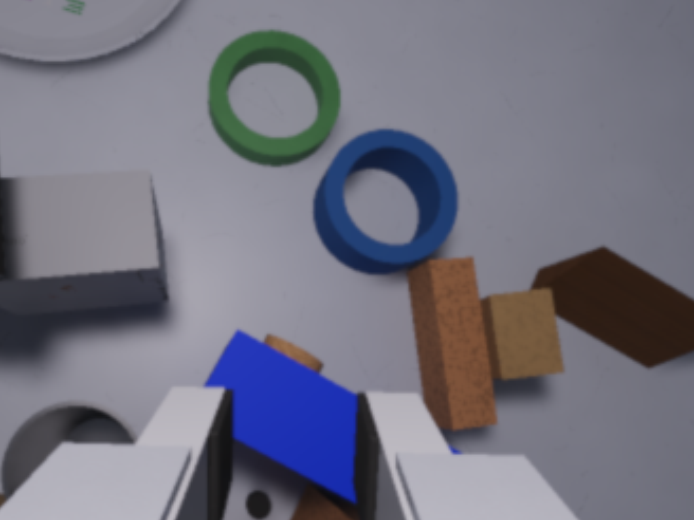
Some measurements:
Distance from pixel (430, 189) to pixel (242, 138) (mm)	152 mm
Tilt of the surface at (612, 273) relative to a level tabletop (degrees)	71 deg
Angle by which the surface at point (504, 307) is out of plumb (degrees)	78 deg
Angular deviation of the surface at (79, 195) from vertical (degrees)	90 deg
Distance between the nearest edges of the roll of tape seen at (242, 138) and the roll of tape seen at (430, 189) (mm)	18 mm
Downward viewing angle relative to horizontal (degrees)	71 deg
